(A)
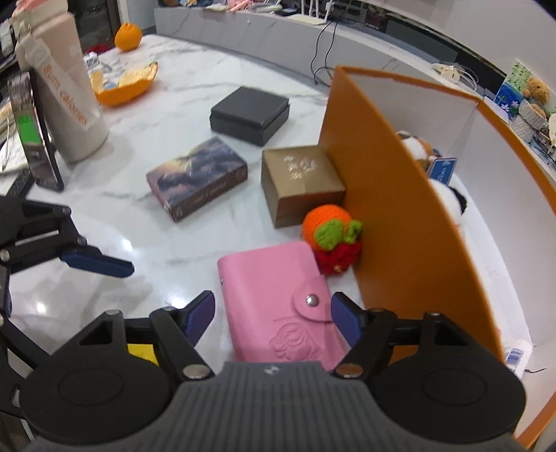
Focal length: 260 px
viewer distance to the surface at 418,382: 47 millimetres
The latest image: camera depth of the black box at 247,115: 266 millimetres
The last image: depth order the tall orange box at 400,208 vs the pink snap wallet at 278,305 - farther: the pink snap wallet
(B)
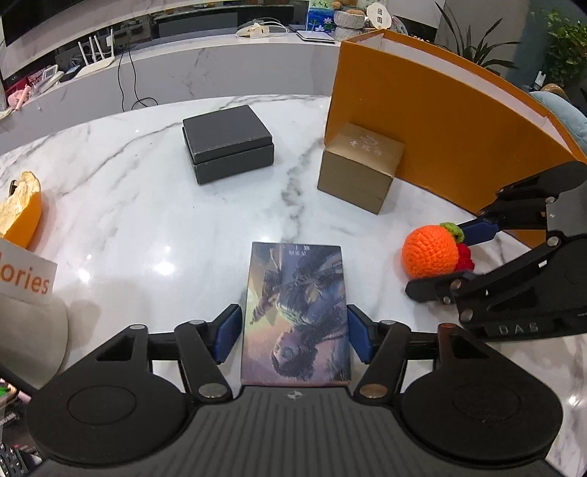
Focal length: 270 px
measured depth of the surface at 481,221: 160 millimetres
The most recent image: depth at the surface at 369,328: 109 millimetres
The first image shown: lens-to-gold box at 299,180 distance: 203 millimetres
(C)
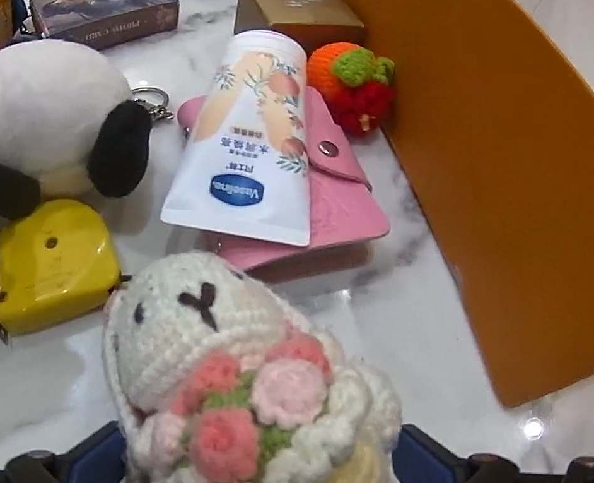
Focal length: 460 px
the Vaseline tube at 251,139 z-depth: 194 millimetres
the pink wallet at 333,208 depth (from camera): 204 millimetres
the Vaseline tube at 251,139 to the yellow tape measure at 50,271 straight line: 97 millimetres
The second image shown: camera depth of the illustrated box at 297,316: 137 millimetres
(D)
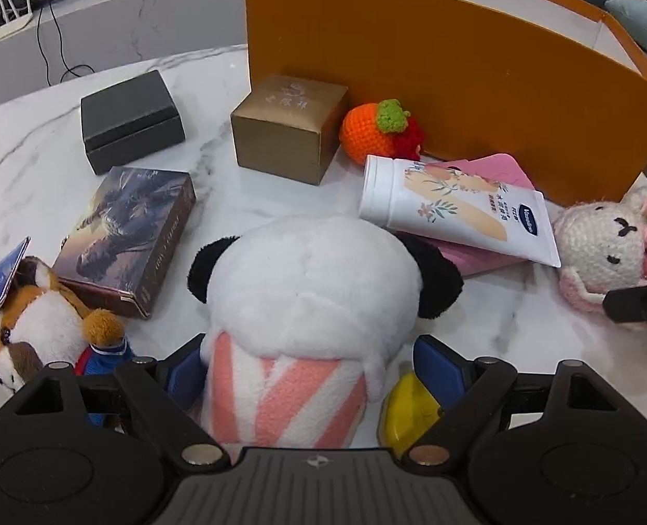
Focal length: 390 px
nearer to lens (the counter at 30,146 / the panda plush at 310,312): the panda plush
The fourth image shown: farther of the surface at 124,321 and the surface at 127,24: the surface at 127,24
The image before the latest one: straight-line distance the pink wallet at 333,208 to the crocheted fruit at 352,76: 74 millimetres
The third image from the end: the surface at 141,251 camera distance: 184 millimetres
